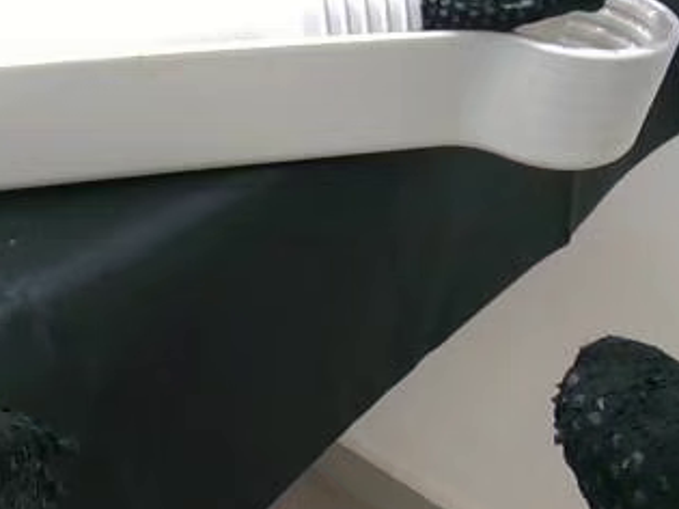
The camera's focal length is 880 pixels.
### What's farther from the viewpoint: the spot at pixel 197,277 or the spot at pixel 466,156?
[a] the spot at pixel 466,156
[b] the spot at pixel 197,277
[a] the spot at pixel 466,156

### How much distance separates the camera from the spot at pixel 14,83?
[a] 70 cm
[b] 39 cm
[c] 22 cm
[c] 22 cm

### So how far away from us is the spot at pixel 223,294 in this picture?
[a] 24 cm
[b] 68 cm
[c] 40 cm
[a] 24 cm

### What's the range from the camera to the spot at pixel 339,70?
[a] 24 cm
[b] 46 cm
[a] 24 cm

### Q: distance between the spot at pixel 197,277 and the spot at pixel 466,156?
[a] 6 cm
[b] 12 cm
[b] 12 cm

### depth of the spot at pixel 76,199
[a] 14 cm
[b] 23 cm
[b] 23 cm

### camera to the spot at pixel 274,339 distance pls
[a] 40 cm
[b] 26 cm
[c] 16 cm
[b] 26 cm

